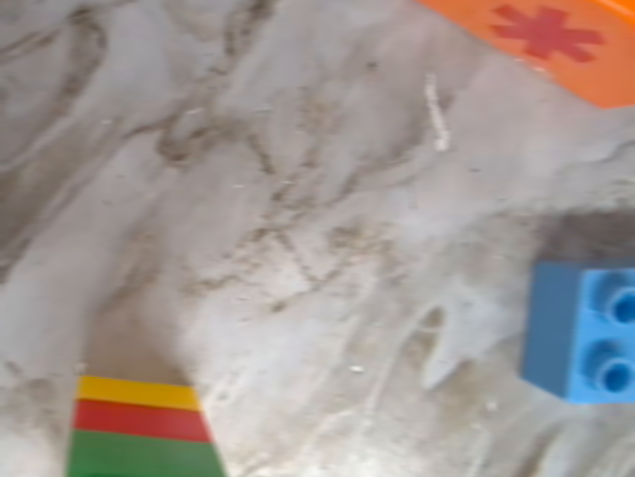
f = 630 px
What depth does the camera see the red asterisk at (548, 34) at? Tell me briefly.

16.9 centimetres from the camera.

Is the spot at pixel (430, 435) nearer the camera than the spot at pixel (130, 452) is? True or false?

False.

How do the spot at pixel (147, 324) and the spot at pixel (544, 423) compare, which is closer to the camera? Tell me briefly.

the spot at pixel (147, 324)

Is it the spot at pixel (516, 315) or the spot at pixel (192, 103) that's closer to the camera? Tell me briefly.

The spot at pixel (192, 103), by the look of it.

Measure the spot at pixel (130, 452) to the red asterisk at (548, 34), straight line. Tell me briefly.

About 12.7 centimetres.

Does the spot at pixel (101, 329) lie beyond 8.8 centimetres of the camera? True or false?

True.

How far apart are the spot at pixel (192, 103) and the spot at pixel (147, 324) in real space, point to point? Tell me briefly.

About 5.5 centimetres, straight-line.

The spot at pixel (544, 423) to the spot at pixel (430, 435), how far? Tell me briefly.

roughly 3.3 centimetres

